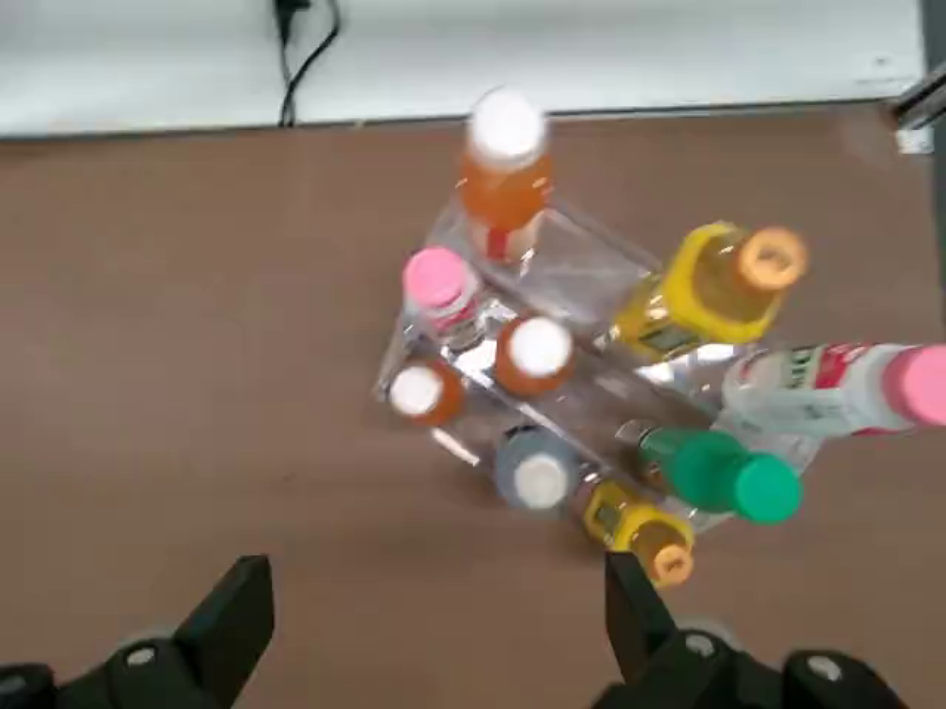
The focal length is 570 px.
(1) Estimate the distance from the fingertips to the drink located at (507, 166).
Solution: around 21.6cm
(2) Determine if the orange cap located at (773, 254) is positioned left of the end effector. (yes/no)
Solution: no
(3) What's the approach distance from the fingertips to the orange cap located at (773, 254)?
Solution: around 12.7cm
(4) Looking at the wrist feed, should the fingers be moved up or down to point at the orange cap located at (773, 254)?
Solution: up
